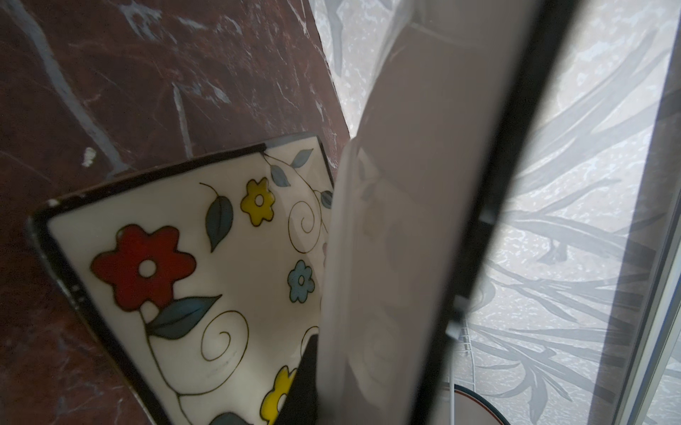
> I want to know how far the spot at (103, 347) is from the camera. In centimetres, please.
I'd estimate 9.6cm.
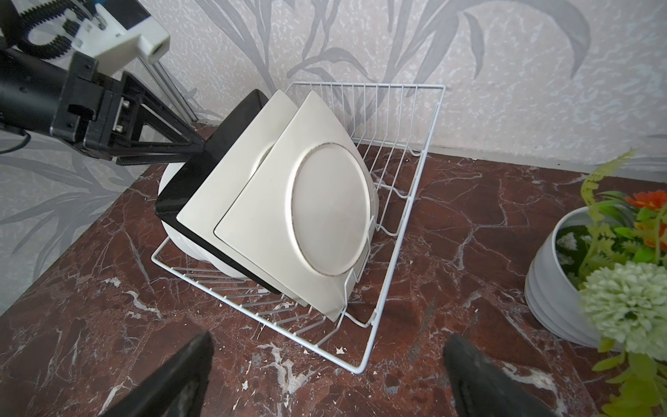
> I want to know how far the spot at (209, 18) is from the camera. In centimetres, please.
I'd estimate 52.6cm.
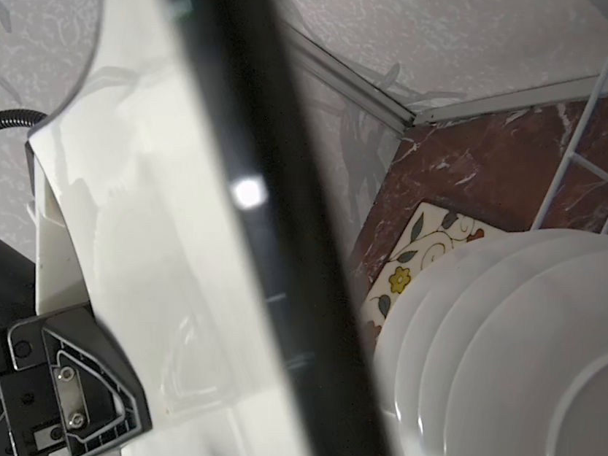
> I want to know how far the spot at (362, 118) is from the camera. In centimetres, please.
I'd estimate 85.5cm.
